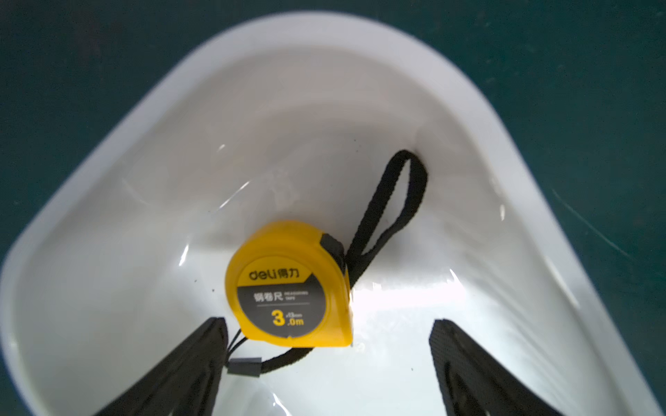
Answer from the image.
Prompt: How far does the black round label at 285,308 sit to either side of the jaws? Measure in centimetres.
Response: left: 1.9 centimetres

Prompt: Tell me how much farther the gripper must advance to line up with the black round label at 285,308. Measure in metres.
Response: about 0.009 metres

